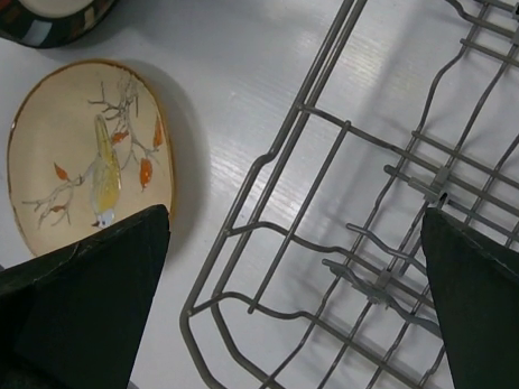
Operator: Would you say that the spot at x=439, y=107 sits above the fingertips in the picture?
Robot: Yes.
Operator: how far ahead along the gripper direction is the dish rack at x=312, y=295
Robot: Approx. 2.2 inches.
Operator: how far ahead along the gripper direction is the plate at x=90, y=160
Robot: Approx. 7.2 inches.
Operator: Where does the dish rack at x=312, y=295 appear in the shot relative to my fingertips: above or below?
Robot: In the shot, the dish rack at x=312, y=295 is below the fingertips.
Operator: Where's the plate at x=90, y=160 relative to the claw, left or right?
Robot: Confirmed: left.
